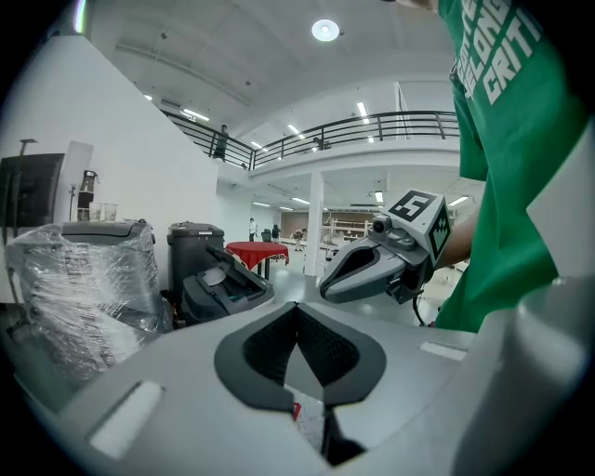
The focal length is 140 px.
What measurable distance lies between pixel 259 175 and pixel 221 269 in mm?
3115

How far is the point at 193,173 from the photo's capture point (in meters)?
1.394

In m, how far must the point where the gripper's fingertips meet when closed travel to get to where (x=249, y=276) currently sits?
0.645

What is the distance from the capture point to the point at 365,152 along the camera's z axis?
207.7 cm

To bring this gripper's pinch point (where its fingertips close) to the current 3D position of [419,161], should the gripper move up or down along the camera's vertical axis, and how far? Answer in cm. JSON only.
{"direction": "up", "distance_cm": 125.4}

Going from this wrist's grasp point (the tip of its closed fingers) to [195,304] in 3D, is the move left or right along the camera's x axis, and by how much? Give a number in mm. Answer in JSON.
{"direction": "left", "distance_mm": 496}

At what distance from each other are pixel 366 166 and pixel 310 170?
1072mm

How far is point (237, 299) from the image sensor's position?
625mm

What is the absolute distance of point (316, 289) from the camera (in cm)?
199.8

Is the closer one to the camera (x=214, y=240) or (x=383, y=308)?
(x=214, y=240)

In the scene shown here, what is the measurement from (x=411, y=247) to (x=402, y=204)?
6.4 cm

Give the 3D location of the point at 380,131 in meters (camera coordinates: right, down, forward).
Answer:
(1.376, -1.727, 1.830)

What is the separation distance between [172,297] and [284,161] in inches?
116.78

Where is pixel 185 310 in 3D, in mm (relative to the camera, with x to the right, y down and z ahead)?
(-598, 400, 577)

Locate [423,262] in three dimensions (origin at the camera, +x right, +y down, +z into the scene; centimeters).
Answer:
(13.2, 2.9, 11.8)

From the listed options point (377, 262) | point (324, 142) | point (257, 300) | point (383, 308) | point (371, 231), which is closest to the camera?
point (377, 262)

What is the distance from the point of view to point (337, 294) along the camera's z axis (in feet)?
0.448

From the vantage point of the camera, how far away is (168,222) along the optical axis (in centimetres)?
110.8

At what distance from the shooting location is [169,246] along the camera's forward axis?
948 millimetres

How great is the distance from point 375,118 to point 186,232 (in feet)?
10.100

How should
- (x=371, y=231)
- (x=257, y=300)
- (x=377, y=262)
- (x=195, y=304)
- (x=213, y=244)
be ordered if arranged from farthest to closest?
(x=213, y=244)
(x=257, y=300)
(x=195, y=304)
(x=371, y=231)
(x=377, y=262)

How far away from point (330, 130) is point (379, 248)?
111.93 inches

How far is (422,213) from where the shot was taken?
0.128m

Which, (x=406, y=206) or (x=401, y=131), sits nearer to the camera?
(x=406, y=206)

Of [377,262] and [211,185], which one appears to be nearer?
[377,262]

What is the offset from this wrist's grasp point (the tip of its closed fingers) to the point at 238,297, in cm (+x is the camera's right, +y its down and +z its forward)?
(-30.7, 26.4, 53.3)

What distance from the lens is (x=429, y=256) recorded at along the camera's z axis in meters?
0.118
